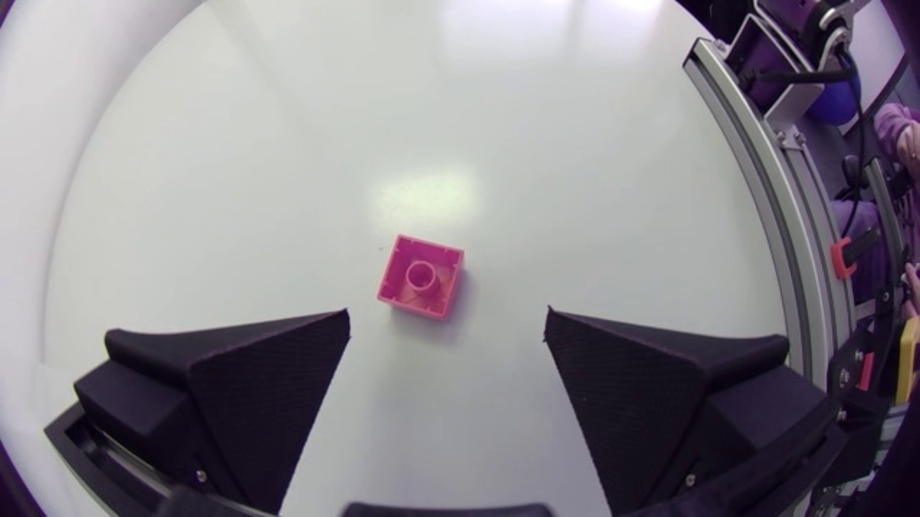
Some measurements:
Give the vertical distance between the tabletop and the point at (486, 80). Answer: 0.0 inches
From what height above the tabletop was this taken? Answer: 6.3 inches
